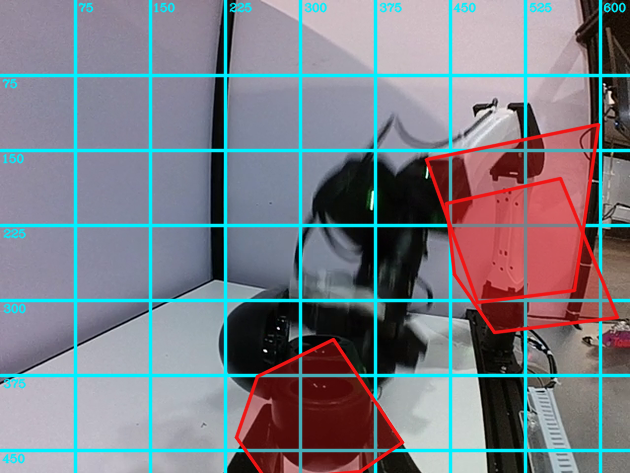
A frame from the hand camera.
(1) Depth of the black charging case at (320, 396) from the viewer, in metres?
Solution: Roughly 0.072 m
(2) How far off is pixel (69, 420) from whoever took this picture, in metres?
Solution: Roughly 0.331 m
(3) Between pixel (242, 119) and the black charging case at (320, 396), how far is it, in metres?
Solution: Roughly 0.951 m
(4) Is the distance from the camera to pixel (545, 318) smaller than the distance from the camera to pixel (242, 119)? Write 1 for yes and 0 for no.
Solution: 1
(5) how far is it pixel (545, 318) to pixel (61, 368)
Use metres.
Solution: Roughly 1.064 m
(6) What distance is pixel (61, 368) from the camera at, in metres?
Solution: Roughly 0.444 m
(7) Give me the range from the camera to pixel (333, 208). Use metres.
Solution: Roughly 0.278 m
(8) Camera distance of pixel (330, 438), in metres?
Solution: Roughly 0.065 m
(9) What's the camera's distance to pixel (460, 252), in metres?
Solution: Roughly 0.783 m
